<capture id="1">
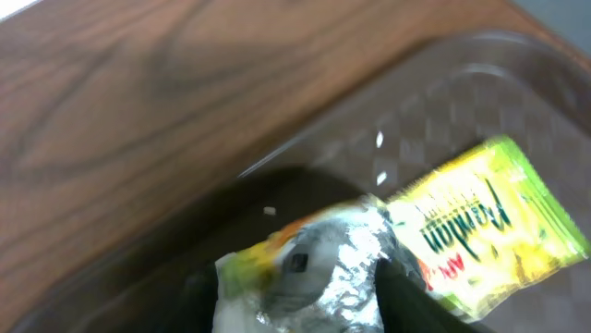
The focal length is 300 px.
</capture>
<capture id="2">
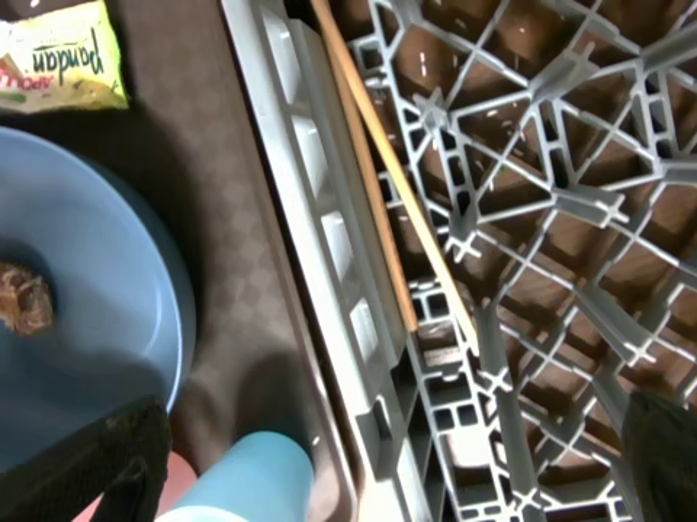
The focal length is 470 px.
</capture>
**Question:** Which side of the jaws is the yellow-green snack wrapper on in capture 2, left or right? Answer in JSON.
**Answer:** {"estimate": "left"}

